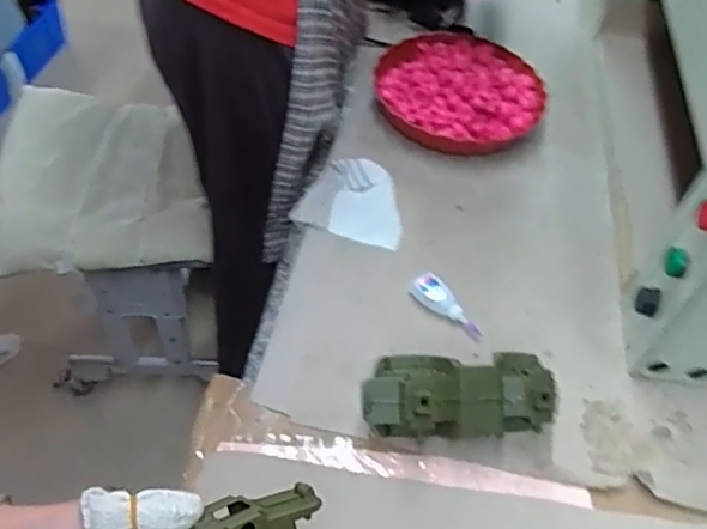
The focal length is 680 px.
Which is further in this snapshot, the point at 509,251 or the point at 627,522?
the point at 509,251

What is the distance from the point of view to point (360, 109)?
1028 mm

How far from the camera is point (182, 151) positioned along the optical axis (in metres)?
1.22

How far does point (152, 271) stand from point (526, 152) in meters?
0.66

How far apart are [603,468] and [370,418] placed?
0.784 feet

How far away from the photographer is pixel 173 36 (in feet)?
2.92

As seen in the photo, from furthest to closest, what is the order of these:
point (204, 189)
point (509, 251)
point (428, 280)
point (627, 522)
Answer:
point (204, 189)
point (509, 251)
point (428, 280)
point (627, 522)

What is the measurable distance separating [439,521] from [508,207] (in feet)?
1.47

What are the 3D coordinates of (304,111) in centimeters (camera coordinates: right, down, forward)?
(-6.0, -19.0, 84.7)

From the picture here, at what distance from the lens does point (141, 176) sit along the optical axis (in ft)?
3.88

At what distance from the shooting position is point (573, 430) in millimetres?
702

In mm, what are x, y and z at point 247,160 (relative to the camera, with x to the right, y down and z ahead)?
(-172, -169, 1107)

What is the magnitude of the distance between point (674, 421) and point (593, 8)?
81.7 centimetres

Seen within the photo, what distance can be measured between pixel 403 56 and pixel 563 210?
34.0 centimetres

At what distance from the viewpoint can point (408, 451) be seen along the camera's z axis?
2.168 ft

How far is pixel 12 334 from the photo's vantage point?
158.4 centimetres

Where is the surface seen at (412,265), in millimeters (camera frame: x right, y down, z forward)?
(70, 1, 804)

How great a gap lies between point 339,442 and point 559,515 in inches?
8.25

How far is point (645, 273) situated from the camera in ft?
2.39

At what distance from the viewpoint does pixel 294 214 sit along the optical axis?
85.5 centimetres

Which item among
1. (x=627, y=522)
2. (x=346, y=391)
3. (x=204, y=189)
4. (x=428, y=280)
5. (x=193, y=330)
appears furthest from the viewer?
(x=193, y=330)

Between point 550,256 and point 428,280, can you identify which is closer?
point 428,280
